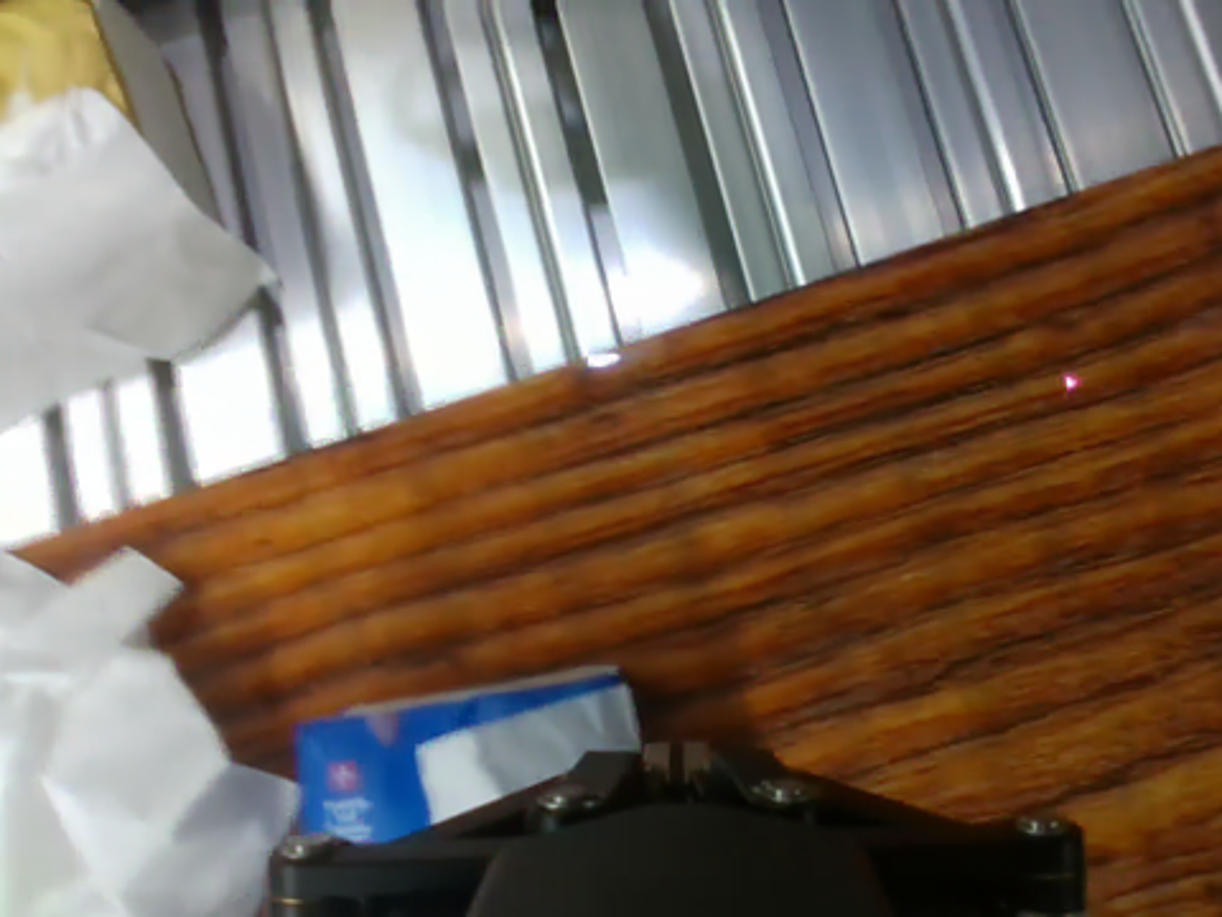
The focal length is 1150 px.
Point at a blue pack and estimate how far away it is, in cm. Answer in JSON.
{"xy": [411, 762], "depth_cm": 32.5}
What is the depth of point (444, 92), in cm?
42.0
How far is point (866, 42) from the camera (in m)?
0.417
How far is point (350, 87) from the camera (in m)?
0.422
